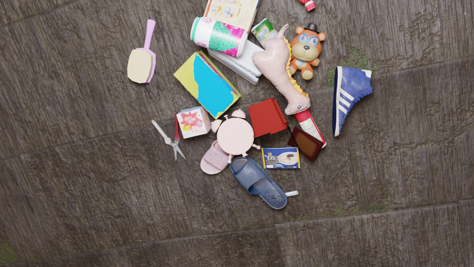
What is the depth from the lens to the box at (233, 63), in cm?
114.1
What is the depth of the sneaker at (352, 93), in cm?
113.1
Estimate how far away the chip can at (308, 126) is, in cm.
118.8
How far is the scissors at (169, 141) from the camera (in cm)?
130.8
